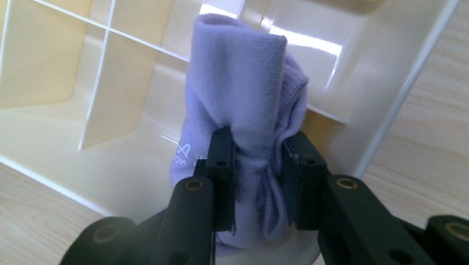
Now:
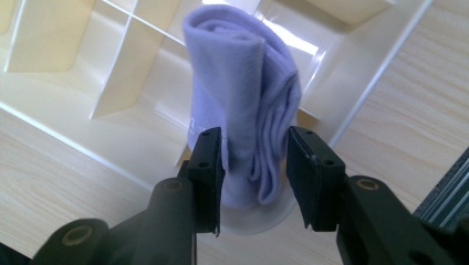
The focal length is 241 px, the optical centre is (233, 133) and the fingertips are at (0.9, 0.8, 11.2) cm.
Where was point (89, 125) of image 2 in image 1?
[79, 157]
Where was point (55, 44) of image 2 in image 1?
[49, 74]
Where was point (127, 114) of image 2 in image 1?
[127, 140]
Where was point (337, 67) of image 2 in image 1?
[362, 57]
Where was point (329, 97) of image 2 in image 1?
[354, 96]
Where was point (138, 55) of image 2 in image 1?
[131, 74]
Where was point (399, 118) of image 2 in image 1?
[456, 114]
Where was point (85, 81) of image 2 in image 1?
[83, 108]
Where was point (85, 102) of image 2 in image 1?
[80, 131]
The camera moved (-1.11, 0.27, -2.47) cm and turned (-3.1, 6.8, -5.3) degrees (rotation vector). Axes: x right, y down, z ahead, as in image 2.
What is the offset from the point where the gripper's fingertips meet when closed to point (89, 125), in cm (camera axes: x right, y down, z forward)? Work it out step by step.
In image 1: (79, 157)
Lens distortion: small
Without the rotation = (79, 157) rotated by (3.1, -6.8, 5.3) degrees = (35, 129)
Disparity in x = 35 - 89 = -54 px
Pixels from centre = 35 - 233 = -198 px
Depth = (focal length * move right - pixels from centre * move ahead) / disparity = (241 * (-1.11) - (-198) * (-2.47)) / (-54) = (-267.51 - 489.06) / (-54) = -756.57 / (-54) = 14.0 cm
Right of the camera = (x - centre x) * depth / focal length = (89 - 233) * 14.0 / 241 = -8.4 cm
Down from the camera = (y - centre y) * depth / focal length = (125 - 133) * 14.0 / 241 = -0.5 cm
Offset = (right, down, depth) - fingertips = (-8.4, -0.5, 14.0) - (0.9, 0.8, 11.2) = (-9.3, -1.3, 2.8) cm
Between the fingers? no
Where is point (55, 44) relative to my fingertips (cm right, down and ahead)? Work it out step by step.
In image 1: (49, 74)
Lens distortion: small
Without the rotation = (49, 74) rotated by (3.1, -6.8, 5.3) degrees = (3, 32)
Disparity in x = 3 - 55 = -52 px
Pixels from centre = 3 - 233 = -230 px
Depth = (focal length * move right - pixels from centre * move ahead) / disparity = (241 * (-1.11) - (-230) * (-2.47)) / (-52) = (-267.51 - 568.1) / (-52) = -835.61 / (-52) = 16.1 cm
Right of the camera = (x - centre x) * depth / focal length = (55 - 233) * 16.1 / 241 = -11.9 cm
Down from the camera = (y - centre y) * depth / focal length = (44 - 133) * 16.1 / 241 = -5.9 cm
Offset = (right, down, depth) - fingertips = (-11.9, -5.9, 16.1) - (0.9, 0.8, 11.2) = (-12.8, -6.7, 4.9) cm
Between the fingers? no
